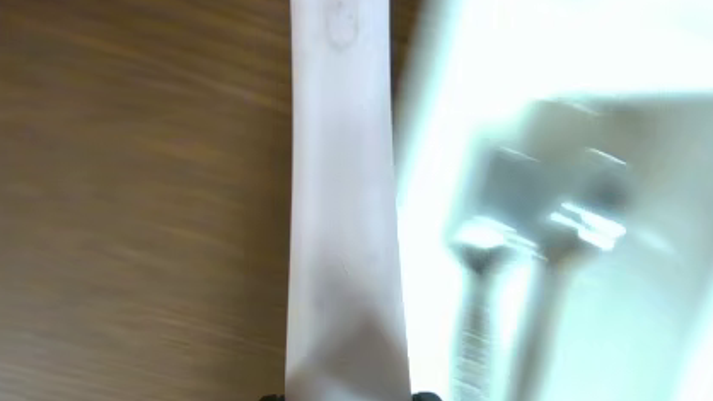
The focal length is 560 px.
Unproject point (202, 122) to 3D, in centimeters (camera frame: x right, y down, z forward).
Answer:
(-5.1, -2.5, 18.3)

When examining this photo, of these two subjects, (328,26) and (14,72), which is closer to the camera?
(328,26)

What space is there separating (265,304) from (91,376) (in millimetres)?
65

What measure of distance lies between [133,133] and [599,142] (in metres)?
0.15

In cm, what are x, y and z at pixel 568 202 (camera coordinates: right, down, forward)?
(7.2, 0.1, 18.8)

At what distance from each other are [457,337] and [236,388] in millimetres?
79

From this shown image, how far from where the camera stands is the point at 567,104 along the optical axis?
0.19 metres

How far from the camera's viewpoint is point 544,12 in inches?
7.26

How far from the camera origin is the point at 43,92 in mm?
180

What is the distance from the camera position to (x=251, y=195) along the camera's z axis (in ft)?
0.61

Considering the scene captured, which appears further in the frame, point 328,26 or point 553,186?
point 553,186

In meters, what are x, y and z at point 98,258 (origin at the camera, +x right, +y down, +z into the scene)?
(-0.086, 0.020, 0.183)

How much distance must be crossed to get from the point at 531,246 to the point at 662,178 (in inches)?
2.00

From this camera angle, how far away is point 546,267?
0.621 feet

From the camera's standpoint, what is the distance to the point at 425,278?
188 mm

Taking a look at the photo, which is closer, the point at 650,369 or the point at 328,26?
the point at 328,26

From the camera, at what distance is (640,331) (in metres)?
0.19

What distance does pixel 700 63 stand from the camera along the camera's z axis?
188 millimetres

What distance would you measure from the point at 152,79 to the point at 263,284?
3.00 inches

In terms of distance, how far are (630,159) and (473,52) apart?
6.5 centimetres

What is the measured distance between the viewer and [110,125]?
181 millimetres
